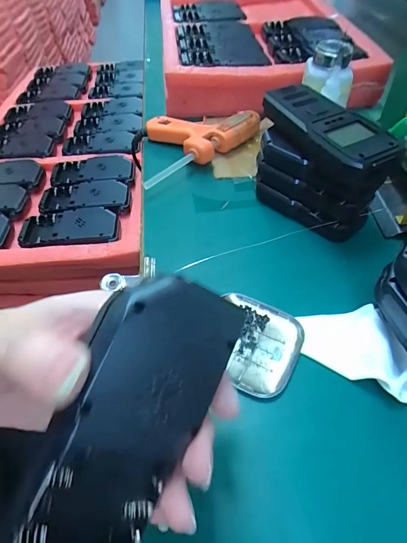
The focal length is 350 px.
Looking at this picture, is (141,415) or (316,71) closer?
(141,415)

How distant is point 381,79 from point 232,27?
0.252 m

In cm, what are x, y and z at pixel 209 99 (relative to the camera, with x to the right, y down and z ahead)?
(0.9, -22.9, 46.7)

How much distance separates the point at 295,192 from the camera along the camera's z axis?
327 millimetres

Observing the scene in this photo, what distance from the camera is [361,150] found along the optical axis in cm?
27.1

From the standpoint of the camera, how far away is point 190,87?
17.98 inches

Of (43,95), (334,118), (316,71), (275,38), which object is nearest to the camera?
(334,118)

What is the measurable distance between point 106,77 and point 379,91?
0.549 m

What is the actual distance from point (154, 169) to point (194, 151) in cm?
4.8

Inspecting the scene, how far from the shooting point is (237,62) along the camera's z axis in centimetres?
46.3

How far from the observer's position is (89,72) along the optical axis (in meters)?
0.769

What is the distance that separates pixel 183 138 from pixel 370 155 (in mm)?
225

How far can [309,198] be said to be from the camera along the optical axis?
1.065 feet

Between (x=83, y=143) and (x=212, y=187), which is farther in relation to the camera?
(x=83, y=143)

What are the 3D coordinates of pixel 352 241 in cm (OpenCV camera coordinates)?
(14.1, -2.9, 32.7)

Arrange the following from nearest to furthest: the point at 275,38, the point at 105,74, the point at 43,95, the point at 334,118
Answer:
1. the point at 334,118
2. the point at 275,38
3. the point at 43,95
4. the point at 105,74

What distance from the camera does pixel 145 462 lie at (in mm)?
144

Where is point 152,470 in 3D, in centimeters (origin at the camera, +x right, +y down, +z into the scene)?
(-2.1, 8.1, 14.6)

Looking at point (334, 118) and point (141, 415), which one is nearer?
point (141, 415)

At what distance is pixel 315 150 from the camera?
0.952 ft

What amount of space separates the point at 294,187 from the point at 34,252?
0.998 feet

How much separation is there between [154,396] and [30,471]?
0.228 metres

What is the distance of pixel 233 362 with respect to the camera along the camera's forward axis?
25.1cm
